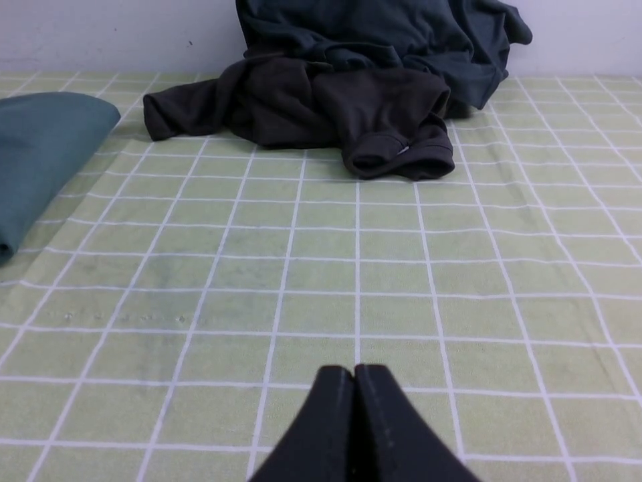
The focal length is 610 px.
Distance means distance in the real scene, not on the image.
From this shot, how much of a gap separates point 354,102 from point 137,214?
0.209m

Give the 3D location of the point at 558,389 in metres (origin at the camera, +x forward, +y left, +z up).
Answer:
(0.311, -0.122, -0.077)

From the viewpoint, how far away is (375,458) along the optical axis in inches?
3.27

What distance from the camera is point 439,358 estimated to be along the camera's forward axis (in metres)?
0.331

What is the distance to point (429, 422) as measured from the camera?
0.961ft

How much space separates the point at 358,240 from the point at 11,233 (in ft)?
0.747

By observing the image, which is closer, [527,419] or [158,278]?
[527,419]

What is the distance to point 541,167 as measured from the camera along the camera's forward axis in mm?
530

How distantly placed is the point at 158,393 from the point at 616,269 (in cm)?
29.9

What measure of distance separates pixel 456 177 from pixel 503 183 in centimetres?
3.9

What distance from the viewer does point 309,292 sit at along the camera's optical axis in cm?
38.1

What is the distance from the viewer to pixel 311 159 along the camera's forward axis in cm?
54.4

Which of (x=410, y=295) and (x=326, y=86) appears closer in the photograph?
(x=410, y=295)

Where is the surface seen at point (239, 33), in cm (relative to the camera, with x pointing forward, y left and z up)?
(73.1, 9.7, 24.6)

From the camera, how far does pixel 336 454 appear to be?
0.082 meters

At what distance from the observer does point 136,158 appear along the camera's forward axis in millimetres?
546

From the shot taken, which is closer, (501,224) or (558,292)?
(558,292)

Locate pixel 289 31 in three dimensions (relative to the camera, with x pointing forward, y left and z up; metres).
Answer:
(0.568, 0.029, 0.194)

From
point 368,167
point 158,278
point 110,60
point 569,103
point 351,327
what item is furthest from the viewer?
point 110,60

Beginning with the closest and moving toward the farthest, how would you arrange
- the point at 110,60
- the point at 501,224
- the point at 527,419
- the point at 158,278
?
1. the point at 527,419
2. the point at 158,278
3. the point at 501,224
4. the point at 110,60

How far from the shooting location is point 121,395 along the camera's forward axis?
0.310 metres

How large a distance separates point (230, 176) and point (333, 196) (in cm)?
9.4

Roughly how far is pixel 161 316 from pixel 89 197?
0.171m
